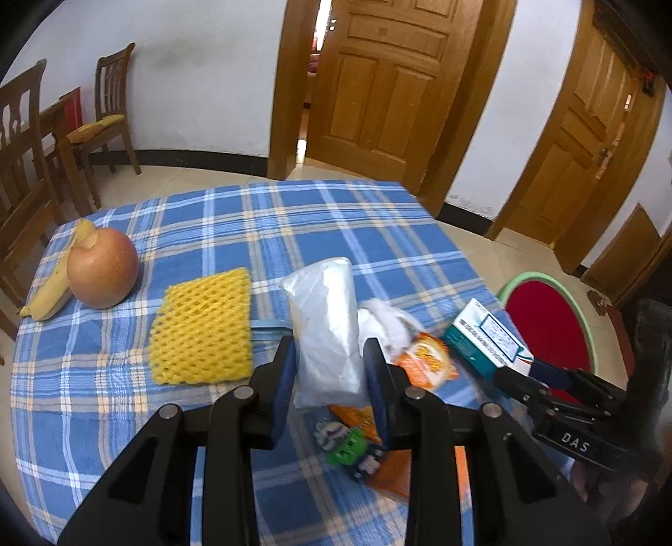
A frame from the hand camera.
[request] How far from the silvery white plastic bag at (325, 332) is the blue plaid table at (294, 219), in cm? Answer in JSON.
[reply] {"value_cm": 20.6}
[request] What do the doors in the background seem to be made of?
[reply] The doors seem to be made of brown wood.
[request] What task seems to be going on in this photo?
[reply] Grippers seem to be picking up or moving items on a table.
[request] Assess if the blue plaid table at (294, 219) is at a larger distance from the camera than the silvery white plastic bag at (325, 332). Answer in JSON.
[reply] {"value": true}
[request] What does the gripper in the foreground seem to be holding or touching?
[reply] It seems to be holding a shiny, silvery white plastic package between its black jaws.
